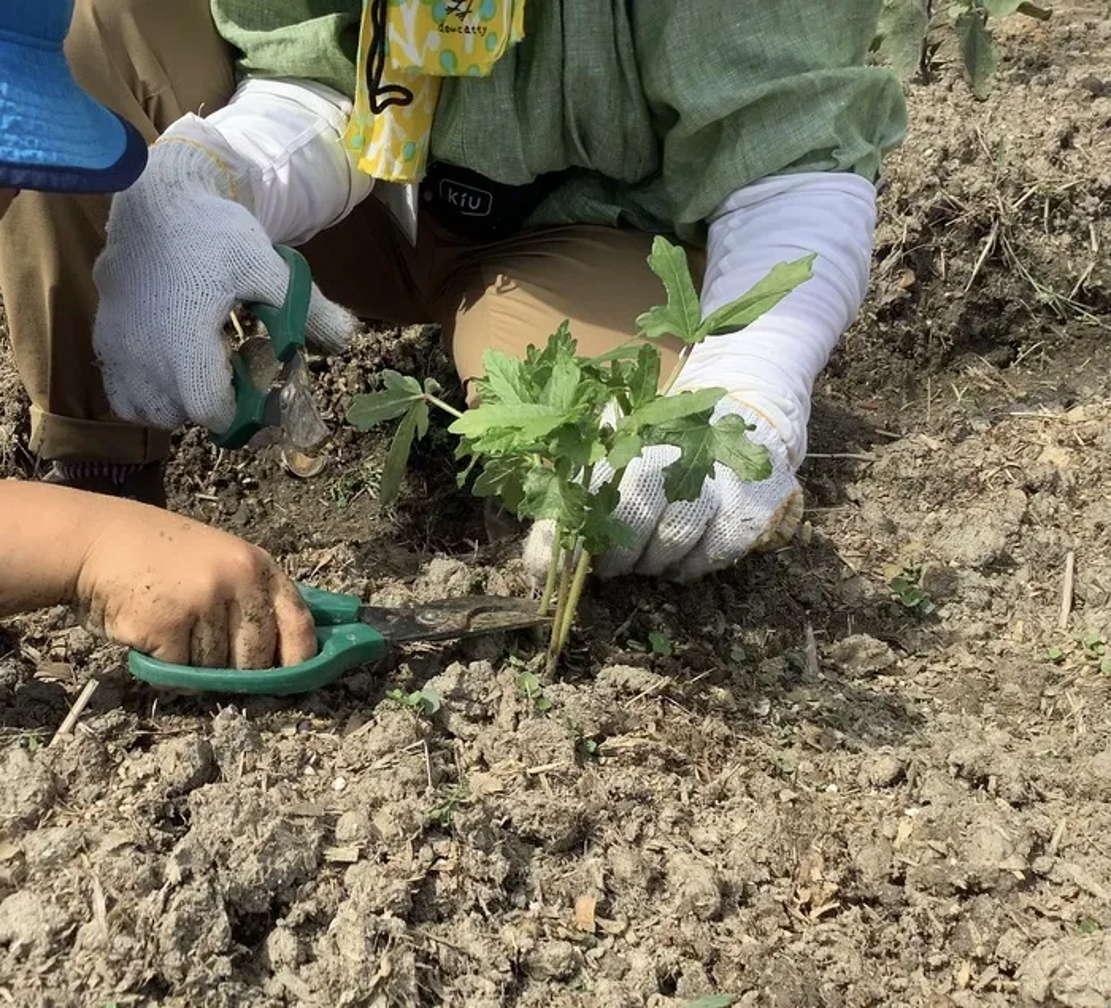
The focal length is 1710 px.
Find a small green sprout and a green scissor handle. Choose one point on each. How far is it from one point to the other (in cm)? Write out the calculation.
Small green sprout: at (583, 430), depth ≈ 73.8 cm
Green scissor handle: at (289, 680), depth ≈ 76.7 cm
Difference in the image plane ≈ 17.2 cm
Depth difference = 76.7 − 73.8 = 2.9 cm
Total distance = √(difference in the image plane² + depth difference²) = √(17.2² + 2.9²) = 17.4 cm
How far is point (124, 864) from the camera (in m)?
0.698
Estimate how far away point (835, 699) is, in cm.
84.9
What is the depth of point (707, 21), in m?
0.952
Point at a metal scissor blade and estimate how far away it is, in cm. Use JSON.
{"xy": [453, 618], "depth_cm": 81.9}
